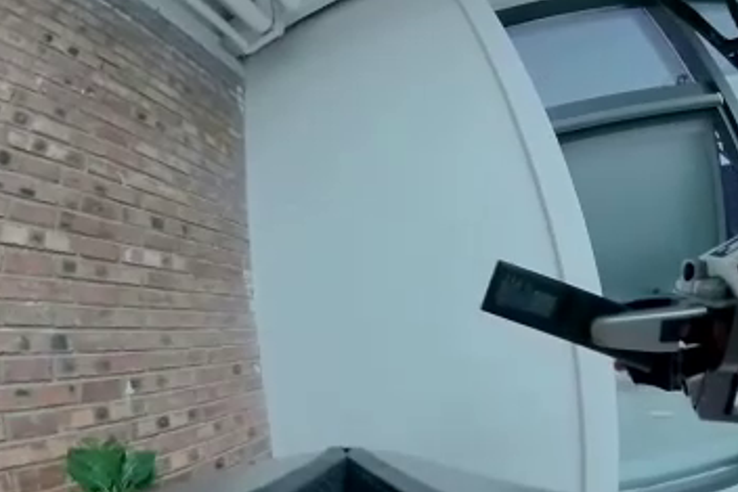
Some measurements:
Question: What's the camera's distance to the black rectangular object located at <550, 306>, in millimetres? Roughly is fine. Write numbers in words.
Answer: Two hundred forty-eight millimetres

